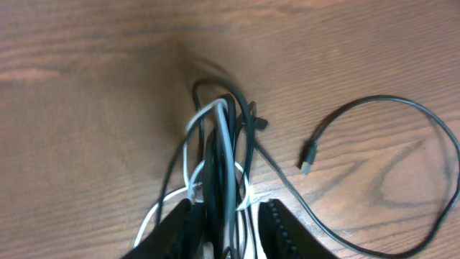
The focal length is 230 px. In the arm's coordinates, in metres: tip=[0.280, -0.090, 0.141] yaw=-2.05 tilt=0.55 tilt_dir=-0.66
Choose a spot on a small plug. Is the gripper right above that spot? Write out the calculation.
Small plug: at (309, 153)
Going straight down, the gripper lands at: (214, 174)
Gap right in the image ≈ 0.102 m
Gap up in the image ≈ 0.023 m
Image right, in the arm's axes = (cos(yaw), sin(yaw)) = (cos(-2.05), sin(-2.05)) = (-0.461, -0.887)
Image up, in the arm's axes = (-sin(yaw), cos(yaw)) = (0.887, -0.461)
Move = gap right × image right + gap up × image up = 0.102 × (-0.461, -0.887) + 0.023 × (0.887, -0.461) = (-0.027, -0.101) m
Target = tip + move = (0.280, -0.090) + (-0.027, -0.101) = (0.253, -0.191) m
Distance to move = √((-0.027)² + (-0.101)²) = 0.105 m
Lined up (within 0.02 m)? 0.105 ≥ 0.02, so no
